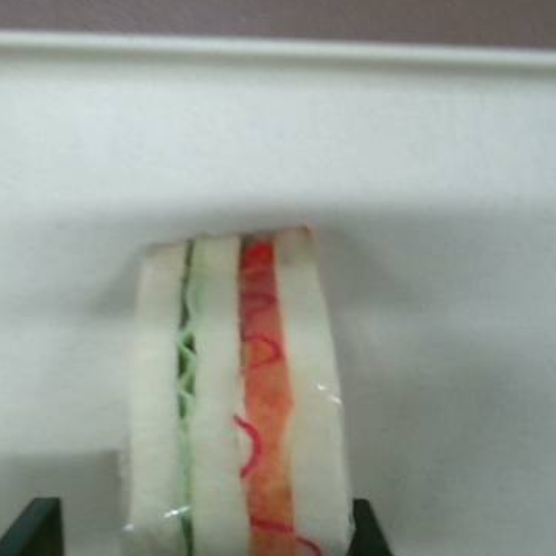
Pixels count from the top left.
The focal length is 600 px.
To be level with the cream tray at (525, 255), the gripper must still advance 2.8 cm.
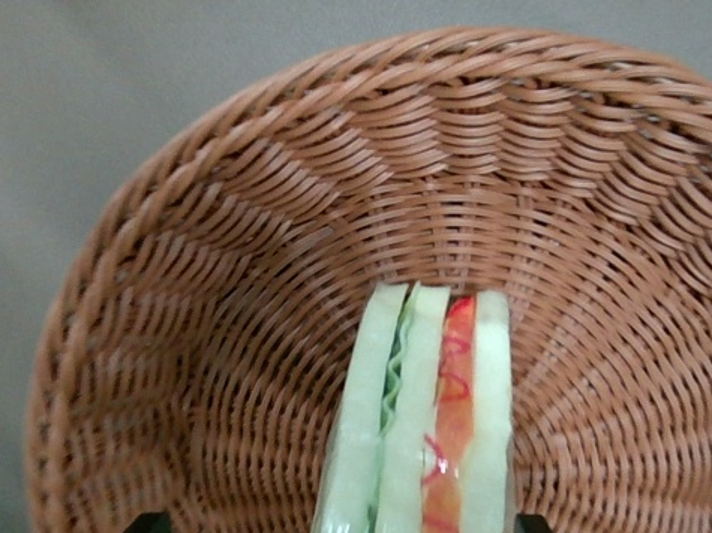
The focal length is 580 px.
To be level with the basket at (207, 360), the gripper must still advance 7.4 cm.
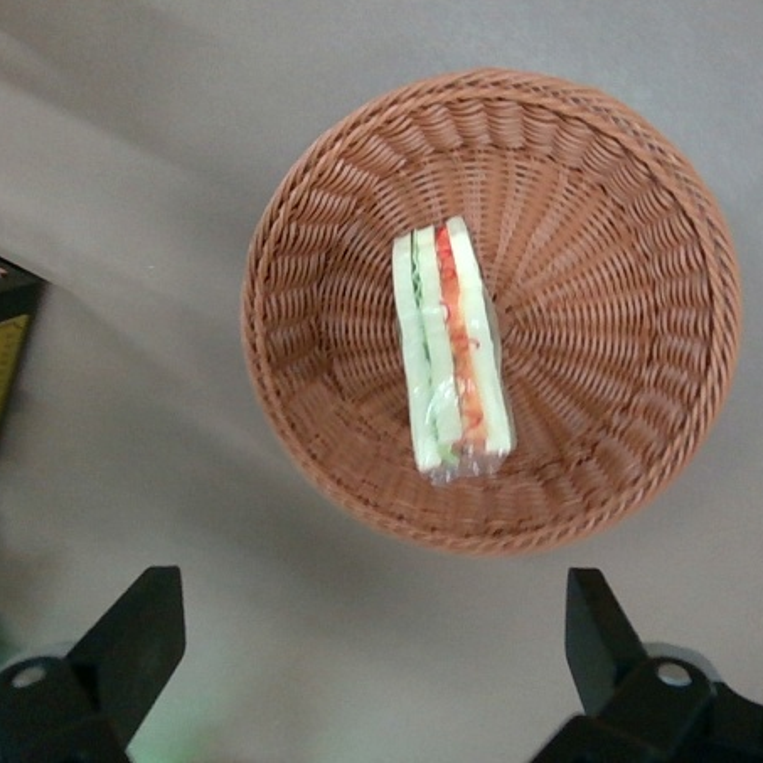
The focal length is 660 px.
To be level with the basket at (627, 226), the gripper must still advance 26.0 cm.
